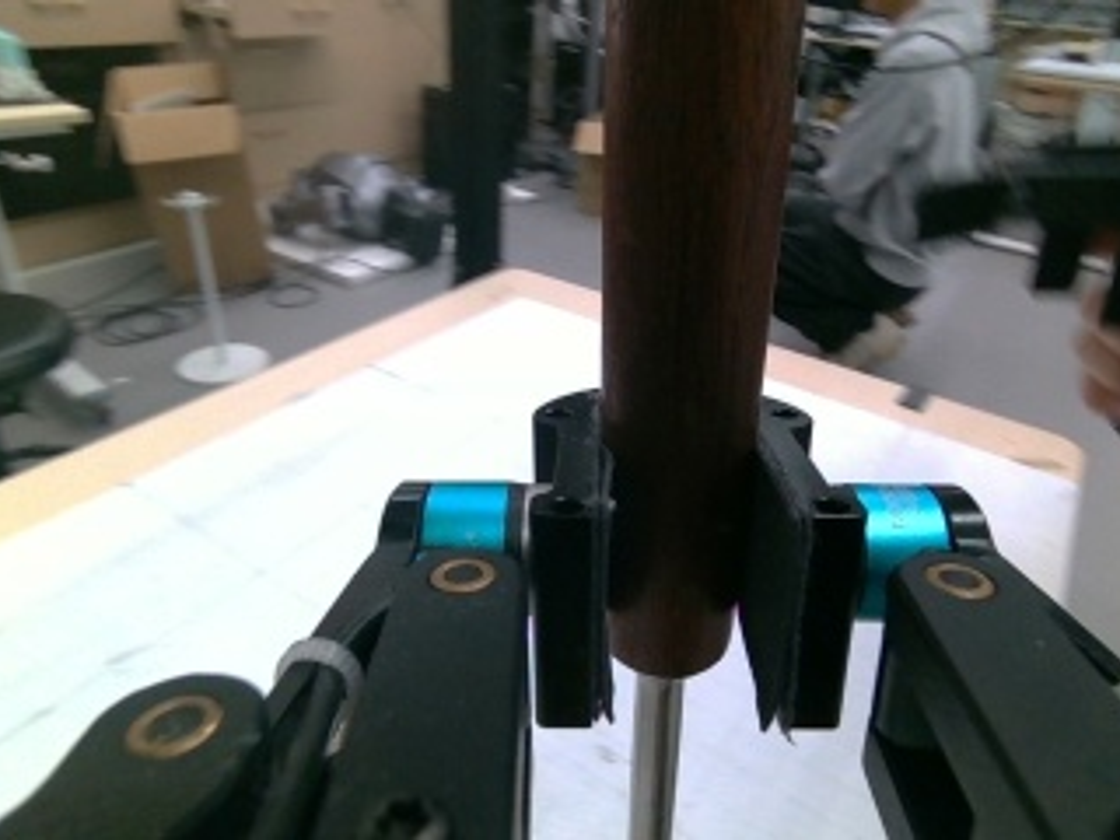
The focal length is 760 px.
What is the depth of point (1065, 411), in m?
2.017
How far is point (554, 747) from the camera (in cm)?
33.1
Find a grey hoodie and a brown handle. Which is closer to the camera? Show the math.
Grey hoodie: pixel (904, 148), depth ≈ 174.1 cm
Brown handle: pixel (701, 54), depth ≈ 7.2 cm
Depths: 7.2 < 174.1
Closer to the camera: brown handle
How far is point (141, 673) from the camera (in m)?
0.350
